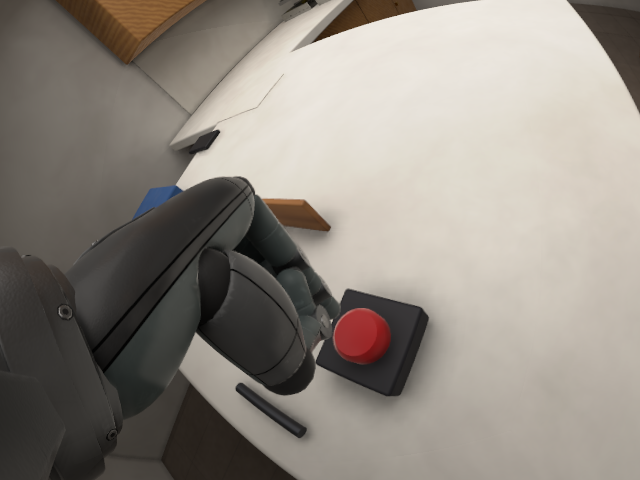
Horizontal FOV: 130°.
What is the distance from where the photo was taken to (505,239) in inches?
10.39

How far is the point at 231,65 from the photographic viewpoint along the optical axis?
1.628m

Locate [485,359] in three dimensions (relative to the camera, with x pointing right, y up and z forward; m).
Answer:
(0.158, -0.114, 0.221)

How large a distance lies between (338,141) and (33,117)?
1.559m

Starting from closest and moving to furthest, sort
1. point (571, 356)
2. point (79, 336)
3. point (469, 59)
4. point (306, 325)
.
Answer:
point (79, 336), point (306, 325), point (571, 356), point (469, 59)

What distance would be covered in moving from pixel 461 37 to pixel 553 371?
0.685 m

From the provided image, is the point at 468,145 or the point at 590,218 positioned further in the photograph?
the point at 468,145

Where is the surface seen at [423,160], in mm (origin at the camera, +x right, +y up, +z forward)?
(150, 115, 379)

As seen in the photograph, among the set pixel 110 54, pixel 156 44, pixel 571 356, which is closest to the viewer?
pixel 571 356

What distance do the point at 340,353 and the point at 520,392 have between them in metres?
0.179

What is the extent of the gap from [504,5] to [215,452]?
243.1 cm

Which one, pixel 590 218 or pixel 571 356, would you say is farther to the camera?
pixel 590 218

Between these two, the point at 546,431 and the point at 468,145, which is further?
the point at 468,145

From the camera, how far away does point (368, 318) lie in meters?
0.244

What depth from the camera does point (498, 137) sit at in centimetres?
32.4

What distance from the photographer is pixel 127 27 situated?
2.732 ft

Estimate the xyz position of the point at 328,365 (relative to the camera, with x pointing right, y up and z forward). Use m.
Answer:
(0.009, -0.127, 0.266)

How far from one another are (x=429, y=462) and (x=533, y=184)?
1.073 ft

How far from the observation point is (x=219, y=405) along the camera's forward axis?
0.357 m

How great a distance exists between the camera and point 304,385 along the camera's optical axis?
109 mm

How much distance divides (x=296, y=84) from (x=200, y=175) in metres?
0.417

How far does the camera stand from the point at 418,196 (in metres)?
0.355

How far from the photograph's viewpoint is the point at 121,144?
1.219m
